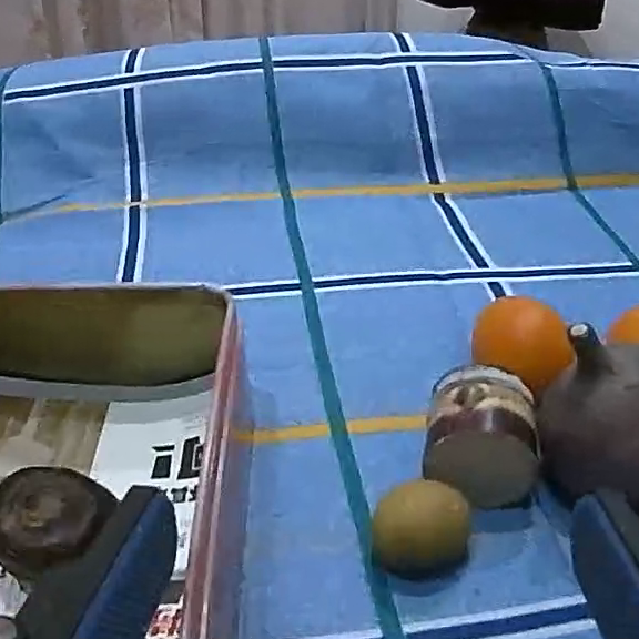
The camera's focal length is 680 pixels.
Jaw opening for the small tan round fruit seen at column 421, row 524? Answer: Approximately 0.027 m.
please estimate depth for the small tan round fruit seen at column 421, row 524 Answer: Roughly 0.173 m from the viewpoint.
